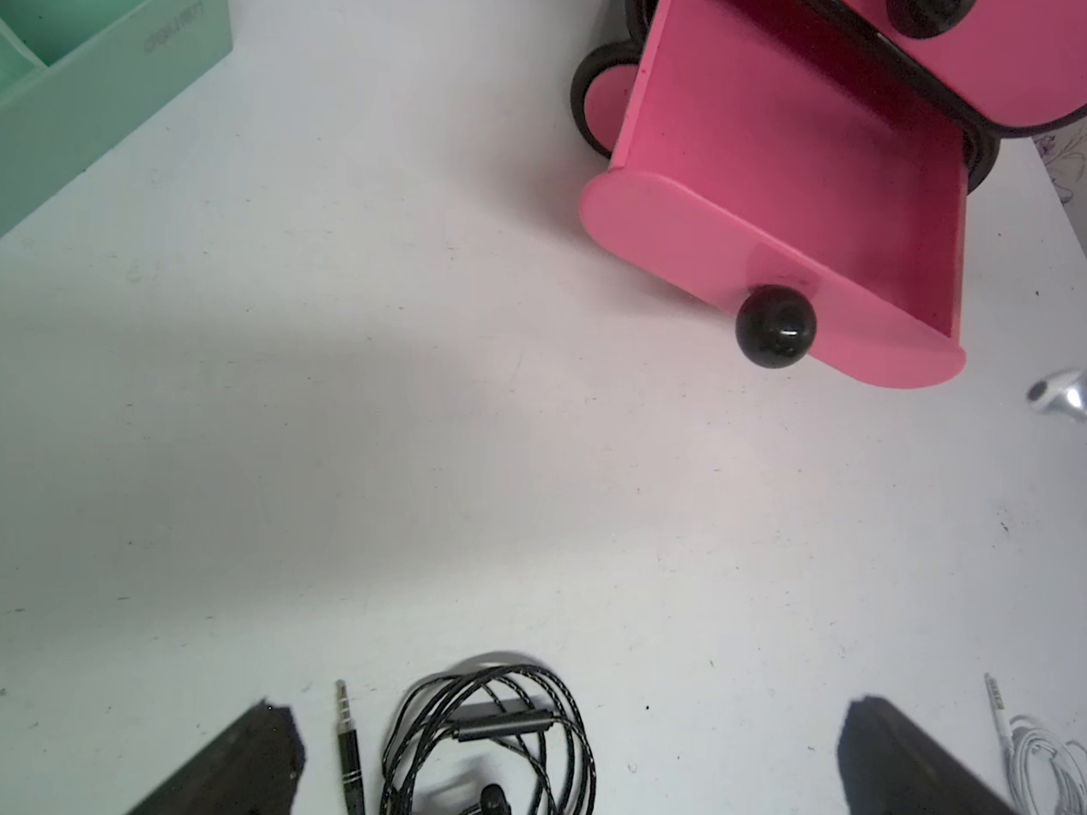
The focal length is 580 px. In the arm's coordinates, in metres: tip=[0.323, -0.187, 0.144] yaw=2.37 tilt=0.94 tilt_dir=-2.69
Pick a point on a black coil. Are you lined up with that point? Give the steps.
Black coil: pixel (489, 775)
Where the gripper would land if lowered straight down: (418, 690)
Error right in the picture ≈ 0.029 m
Error up in the picture ≈ -0.027 m
Picture right, in the arm's axes = (cos(yaw), sin(yaw)) = (cos(2.37), sin(2.37)) = (-0.717, 0.697)
Picture up, in the arm's axes = (-sin(yaw), cos(yaw)) = (-0.697, -0.717)
Move = error right × picture right + error up × picture up = 0.029 × (-0.717, 0.697) + (-0.027) × (-0.697, -0.717) = (-0.002, 0.040) m
Goal = tip + move = (0.323, -0.187) + (-0.002, 0.040) = (0.321, -0.147) m
Distance to move = √((-0.002)² + 0.040²) = 0.040 m
Lined up (within 0.02 m)? 0.040 ≥ 0.02, so no
